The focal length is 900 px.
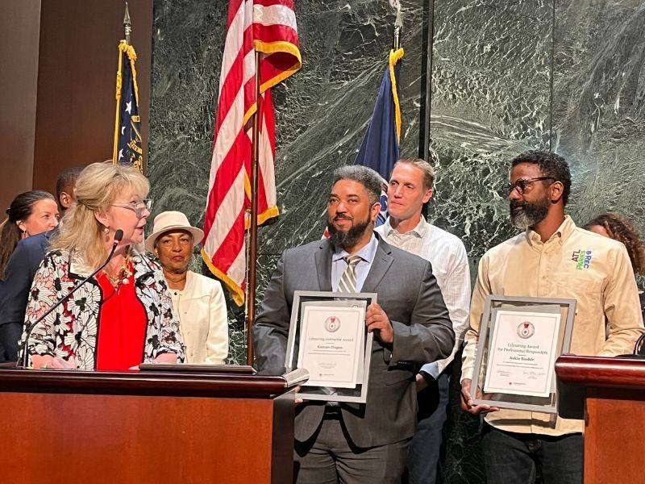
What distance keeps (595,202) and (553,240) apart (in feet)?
4.63

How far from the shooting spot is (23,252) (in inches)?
175

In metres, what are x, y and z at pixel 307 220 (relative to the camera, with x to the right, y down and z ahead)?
(-0.10, -0.14, 6.06)

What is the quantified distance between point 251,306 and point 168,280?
0.99 metres

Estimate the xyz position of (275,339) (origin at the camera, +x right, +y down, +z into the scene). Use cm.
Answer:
(-20, 42, 388)

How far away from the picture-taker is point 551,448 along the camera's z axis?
380cm

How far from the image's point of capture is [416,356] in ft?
12.3

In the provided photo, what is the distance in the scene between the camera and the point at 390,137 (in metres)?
5.61

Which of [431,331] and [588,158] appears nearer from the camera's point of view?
[431,331]

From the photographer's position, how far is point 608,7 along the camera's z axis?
5488 millimetres

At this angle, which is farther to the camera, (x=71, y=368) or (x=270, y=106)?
(x=270, y=106)

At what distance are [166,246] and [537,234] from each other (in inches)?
78.5

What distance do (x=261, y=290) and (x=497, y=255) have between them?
7.48 feet

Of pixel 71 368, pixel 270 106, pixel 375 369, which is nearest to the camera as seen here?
pixel 71 368

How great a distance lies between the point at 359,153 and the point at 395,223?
85 centimetres

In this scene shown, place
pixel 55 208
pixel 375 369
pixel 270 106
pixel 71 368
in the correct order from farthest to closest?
1. pixel 270 106
2. pixel 55 208
3. pixel 375 369
4. pixel 71 368

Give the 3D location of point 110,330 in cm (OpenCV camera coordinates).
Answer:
(-78, 32, 327)

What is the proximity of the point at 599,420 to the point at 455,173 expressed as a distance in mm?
3501

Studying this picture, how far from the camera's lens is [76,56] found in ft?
22.9

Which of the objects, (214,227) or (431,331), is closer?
(431,331)

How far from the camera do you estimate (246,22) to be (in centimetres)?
593

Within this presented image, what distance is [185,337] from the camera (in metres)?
4.70

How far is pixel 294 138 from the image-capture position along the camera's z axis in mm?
6137
